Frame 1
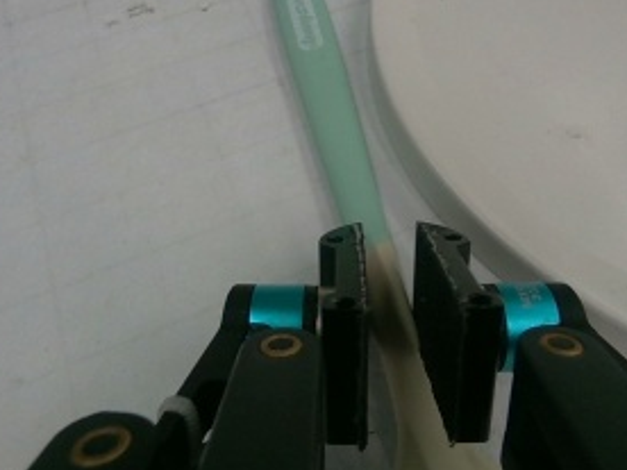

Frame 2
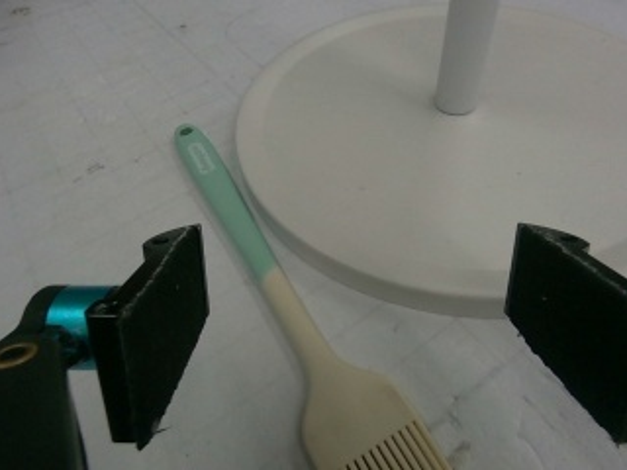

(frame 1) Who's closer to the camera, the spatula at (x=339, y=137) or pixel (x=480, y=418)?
pixel (x=480, y=418)
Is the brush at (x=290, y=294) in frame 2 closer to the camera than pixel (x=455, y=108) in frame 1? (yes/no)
no
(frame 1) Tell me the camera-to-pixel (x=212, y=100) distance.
13.8 centimetres
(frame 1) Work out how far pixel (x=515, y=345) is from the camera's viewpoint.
7.1 centimetres
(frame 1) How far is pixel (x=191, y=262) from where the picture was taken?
11.7 centimetres
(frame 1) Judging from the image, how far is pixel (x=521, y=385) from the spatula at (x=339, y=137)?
7.8 centimetres
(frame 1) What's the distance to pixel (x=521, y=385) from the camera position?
6.4 centimetres
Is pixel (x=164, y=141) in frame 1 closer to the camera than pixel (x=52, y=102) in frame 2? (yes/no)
yes
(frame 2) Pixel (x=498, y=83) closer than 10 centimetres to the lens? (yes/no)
no
